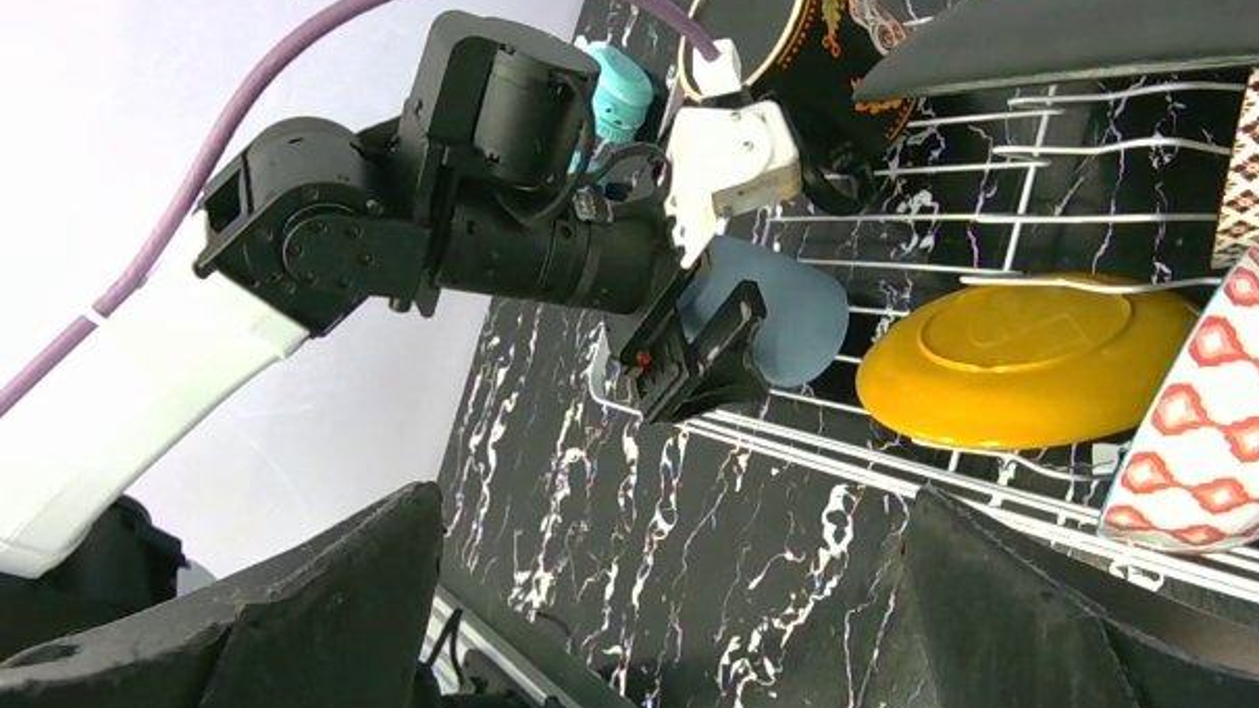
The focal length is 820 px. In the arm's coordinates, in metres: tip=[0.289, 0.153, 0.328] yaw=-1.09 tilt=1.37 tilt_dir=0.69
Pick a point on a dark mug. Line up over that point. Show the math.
Dark mug: at (806, 32)
Spot straight below the gripper: (1202, 636)
Error right in the image: about -0.075 m
Error up in the image: about 0.306 m
Image right, in the arm's axes = (cos(yaw), sin(yaw)) = (cos(-1.09), sin(-1.09)) = (0.462, -0.887)
Image up, in the arm's axes = (-sin(yaw), cos(yaw)) = (0.887, 0.462)
Move = error right * image right + error up * image up = -0.075 * (0.462, -0.887) + 0.306 * (0.887, 0.462) = (0.237, 0.208) m
Target = tip + move = (0.289, 0.153) + (0.237, 0.208) = (0.526, 0.361) m
Length of the move = sqrt(0.237^2 + 0.208^2) = 0.315 m
Lined up before moving (within 0.02 m)? 0.315 >= 0.02, so no
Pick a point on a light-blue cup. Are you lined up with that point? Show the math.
Light-blue cup: at (798, 344)
Spot straight below the gripper: (1202, 636)
Error right in the image: about -0.157 m
Error up in the image: about 0.179 m
Image right, in the arm's axes = (cos(yaw), sin(yaw)) = (cos(-1.09), sin(-1.09)) = (0.462, -0.887)
Image up, in the arm's axes = (-sin(yaw), cos(yaw)) = (0.887, 0.462)
Move = error right * image right + error up * image up = -0.157 * (0.462, -0.887) + 0.179 * (0.887, 0.462) = (0.086, 0.222) m
Target = tip + move = (0.289, 0.153) + (0.086, 0.222) = (0.375, 0.375) m
Length of the move = sqrt(0.086^2 + 0.222^2) = 0.238 m
Lined up (within 0.02 m)? 0.238 >= 0.02, so no
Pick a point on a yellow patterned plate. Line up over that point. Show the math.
Yellow patterned plate: at (995, 367)
Spot straight below the gripper: (1202, 636)
Error right in the image: about -0.020 m
Error up in the image: about 0.100 m
Image right, in the arm's axes = (cos(yaw), sin(yaw)) = (cos(-1.09), sin(-1.09)) = (0.462, -0.887)
Image up, in the arm's axes = (-sin(yaw), cos(yaw)) = (0.887, 0.462)
Move = error right * image right + error up * image up = -0.020 * (0.462, -0.887) + 0.100 * (0.887, 0.462) = (0.079, 0.064) m
Target = tip + move = (0.289, 0.153) + (0.079, 0.064) = (0.368, 0.217) m
Length of the move = sqrt(0.079^2 + 0.064^2) = 0.102 m
Lined up before moving (within 0.02 m)? 0.102 >= 0.02, so no
